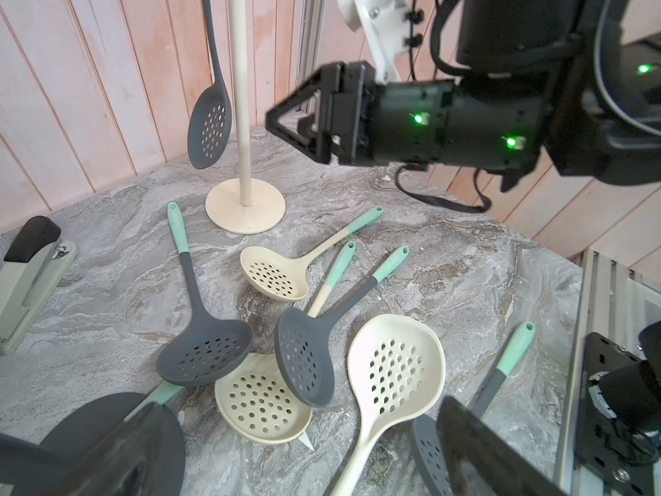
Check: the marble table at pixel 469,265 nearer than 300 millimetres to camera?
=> no
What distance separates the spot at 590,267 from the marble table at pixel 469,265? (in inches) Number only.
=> 9.9
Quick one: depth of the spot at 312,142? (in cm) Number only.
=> 23.6
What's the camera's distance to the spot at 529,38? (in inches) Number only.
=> 6.1
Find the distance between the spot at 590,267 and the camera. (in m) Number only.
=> 0.570
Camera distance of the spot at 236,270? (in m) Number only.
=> 0.394
